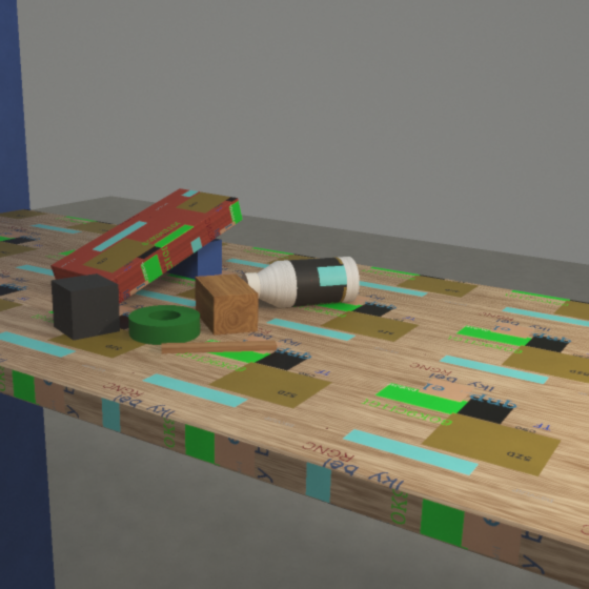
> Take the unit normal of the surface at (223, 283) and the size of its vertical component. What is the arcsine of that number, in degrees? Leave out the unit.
90
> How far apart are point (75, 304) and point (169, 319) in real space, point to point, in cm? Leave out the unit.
10
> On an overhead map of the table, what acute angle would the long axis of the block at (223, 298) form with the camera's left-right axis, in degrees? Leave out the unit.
70
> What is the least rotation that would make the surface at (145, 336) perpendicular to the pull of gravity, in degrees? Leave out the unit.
90
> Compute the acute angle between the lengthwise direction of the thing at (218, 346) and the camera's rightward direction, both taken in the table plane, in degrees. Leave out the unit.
9
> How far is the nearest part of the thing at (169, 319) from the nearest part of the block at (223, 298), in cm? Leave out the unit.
1
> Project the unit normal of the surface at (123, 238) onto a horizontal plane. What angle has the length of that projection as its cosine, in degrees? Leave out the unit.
72
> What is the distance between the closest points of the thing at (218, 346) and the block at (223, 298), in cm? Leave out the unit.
3
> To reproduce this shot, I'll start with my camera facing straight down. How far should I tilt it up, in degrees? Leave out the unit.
74
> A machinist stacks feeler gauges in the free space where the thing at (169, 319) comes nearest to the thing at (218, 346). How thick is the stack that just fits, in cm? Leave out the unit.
1
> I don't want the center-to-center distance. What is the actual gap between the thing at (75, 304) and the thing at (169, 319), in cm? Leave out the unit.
1
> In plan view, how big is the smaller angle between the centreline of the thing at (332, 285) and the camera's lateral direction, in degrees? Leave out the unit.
21
